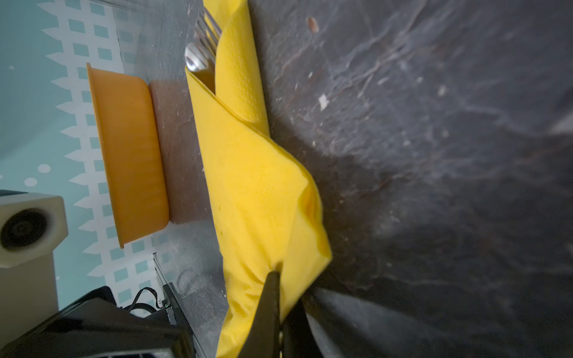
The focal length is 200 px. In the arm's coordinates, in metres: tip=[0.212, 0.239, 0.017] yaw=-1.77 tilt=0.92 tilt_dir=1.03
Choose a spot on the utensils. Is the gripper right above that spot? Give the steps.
Utensils: pixel (202, 46)
Going straight down, the gripper lands at: (290, 278)
Gap right in the picture ≈ -0.069 m
Gap up in the picture ≈ 0.114 m
Picture right, in the arm's axes = (cos(yaw), sin(yaw)) = (cos(-1.77), sin(-1.77)) = (-0.198, -0.980)
Picture up, in the arm's axes = (-sin(yaw), cos(yaw)) = (0.980, -0.198)
Move = gap right × picture right + gap up × picture up = -0.069 × (-0.198, -0.980) + 0.114 × (0.980, -0.198) = (0.125, 0.045) m
Target = tip + move = (0.212, 0.239) + (0.125, 0.045) = (0.337, 0.284) m
Distance to move = √(0.125² + 0.045²) = 0.133 m
Lined up (within 0.02 m)? 0.133 ≥ 0.02, so no
